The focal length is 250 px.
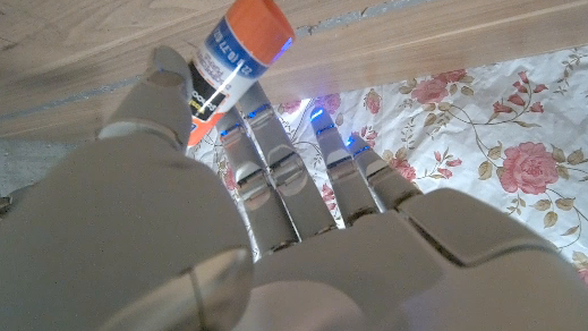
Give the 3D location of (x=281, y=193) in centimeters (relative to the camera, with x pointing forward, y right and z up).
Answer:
(11.6, -0.5, -1.2)

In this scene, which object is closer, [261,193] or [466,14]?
[261,193]

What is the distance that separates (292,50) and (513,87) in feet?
1.255

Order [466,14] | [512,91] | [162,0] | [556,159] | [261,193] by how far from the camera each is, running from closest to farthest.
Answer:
[261,193]
[162,0]
[466,14]
[556,159]
[512,91]

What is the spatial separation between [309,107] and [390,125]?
7.06 inches

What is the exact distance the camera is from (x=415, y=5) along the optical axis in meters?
0.249

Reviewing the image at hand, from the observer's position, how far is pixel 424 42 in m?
0.330

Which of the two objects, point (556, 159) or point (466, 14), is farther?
point (556, 159)

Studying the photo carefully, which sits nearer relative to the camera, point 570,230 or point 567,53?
point 570,230

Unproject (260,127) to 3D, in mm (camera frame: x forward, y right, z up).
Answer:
(134, -17, 18)

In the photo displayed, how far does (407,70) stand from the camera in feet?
1.418

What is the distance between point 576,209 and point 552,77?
199 mm

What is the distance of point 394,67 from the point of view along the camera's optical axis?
412mm

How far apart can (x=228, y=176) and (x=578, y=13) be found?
2.138 feet

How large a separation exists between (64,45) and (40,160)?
2.357ft

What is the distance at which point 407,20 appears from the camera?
0.911 ft

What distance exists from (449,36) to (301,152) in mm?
335

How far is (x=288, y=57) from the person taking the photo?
1.147 feet

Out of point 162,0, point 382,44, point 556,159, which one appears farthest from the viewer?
point 556,159

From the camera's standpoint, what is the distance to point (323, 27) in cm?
28.1

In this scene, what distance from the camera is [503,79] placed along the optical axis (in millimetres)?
411

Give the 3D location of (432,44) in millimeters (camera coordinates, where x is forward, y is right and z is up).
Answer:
(338, 192, 153)

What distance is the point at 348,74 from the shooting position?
0.430 m
